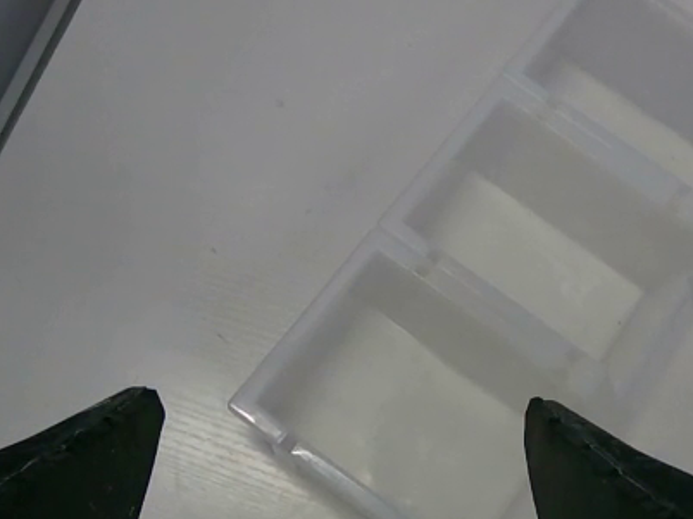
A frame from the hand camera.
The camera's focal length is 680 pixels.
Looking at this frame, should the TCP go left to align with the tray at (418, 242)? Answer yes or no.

No

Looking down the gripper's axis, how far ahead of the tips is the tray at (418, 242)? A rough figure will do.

The tray at (418, 242): 0.18 meters.

